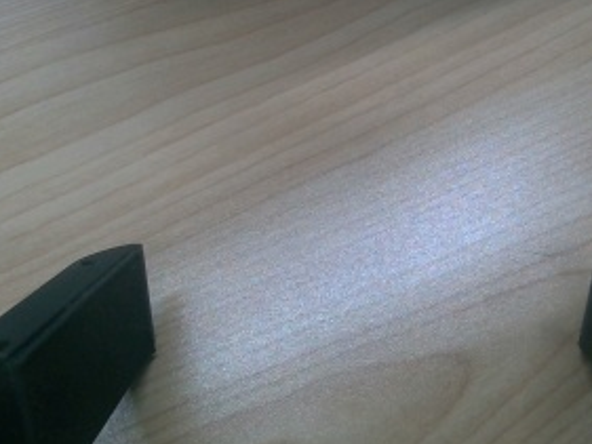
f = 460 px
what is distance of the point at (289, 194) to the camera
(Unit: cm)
13.3 centimeters.

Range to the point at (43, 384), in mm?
66 millimeters.

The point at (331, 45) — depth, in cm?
16.2 centimeters.

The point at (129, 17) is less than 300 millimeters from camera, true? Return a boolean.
True

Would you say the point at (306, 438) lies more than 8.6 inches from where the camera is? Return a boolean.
False

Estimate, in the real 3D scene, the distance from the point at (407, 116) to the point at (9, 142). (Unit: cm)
12.7 centimeters.

